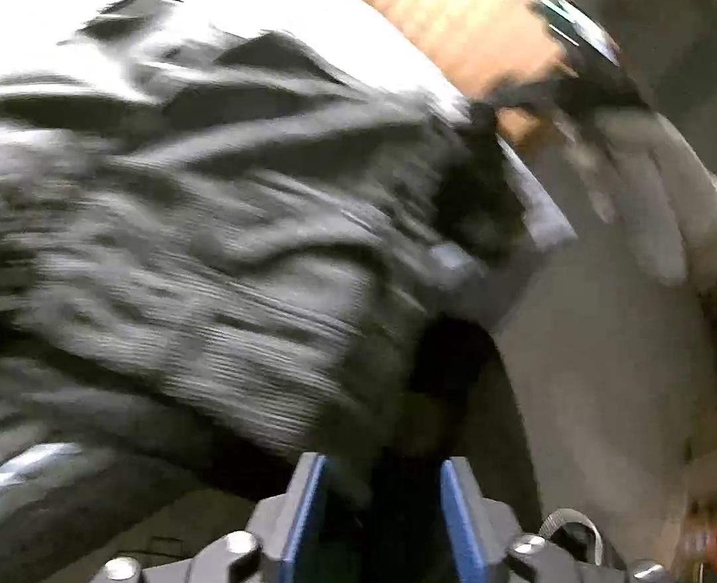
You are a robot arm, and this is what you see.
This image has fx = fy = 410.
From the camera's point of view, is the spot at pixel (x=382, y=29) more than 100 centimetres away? no
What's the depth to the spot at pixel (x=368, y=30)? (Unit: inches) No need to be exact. 27 inches
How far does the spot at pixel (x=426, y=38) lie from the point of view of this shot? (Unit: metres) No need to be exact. 0.75 metres
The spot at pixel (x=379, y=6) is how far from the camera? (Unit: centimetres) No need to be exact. 79 centimetres
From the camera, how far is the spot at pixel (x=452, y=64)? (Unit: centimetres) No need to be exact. 73 centimetres
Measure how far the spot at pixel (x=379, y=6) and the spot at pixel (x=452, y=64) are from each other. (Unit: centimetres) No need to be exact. 26 centimetres
